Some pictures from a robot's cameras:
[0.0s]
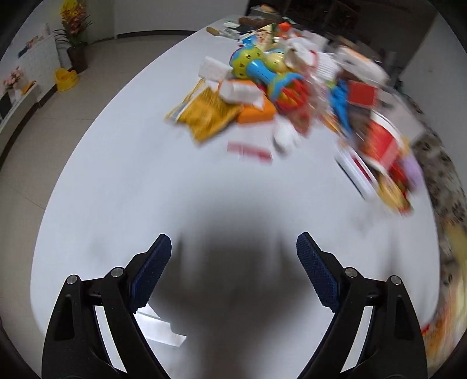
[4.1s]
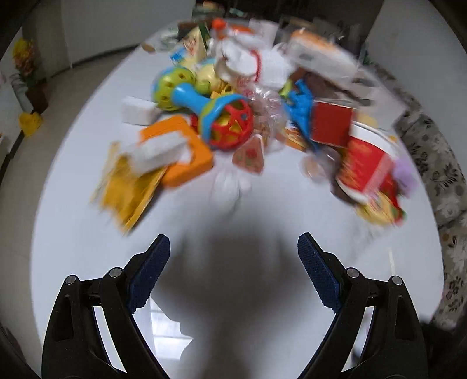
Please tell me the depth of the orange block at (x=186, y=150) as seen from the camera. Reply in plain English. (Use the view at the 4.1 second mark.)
That's 167 millimeters.
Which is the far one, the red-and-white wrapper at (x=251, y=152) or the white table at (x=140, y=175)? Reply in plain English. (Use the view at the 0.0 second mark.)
It's the red-and-white wrapper.
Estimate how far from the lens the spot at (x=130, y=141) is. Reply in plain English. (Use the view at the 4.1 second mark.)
About 192 millimeters from the camera.
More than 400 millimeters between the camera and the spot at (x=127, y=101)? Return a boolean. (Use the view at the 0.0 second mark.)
false
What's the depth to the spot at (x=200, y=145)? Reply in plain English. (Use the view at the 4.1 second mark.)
179 millimeters, roughly.
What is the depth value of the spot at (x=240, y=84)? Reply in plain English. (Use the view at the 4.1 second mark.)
About 158 millimeters from the camera.
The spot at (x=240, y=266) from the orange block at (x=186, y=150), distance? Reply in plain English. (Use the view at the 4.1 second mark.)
I'd say 120 millimeters.
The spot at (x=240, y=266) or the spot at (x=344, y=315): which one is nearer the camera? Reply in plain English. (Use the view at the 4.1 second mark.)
That's the spot at (x=344, y=315).
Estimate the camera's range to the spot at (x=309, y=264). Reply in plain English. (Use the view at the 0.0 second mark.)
About 94 millimeters.
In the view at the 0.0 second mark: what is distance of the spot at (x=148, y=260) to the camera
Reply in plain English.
That's 81 millimeters.
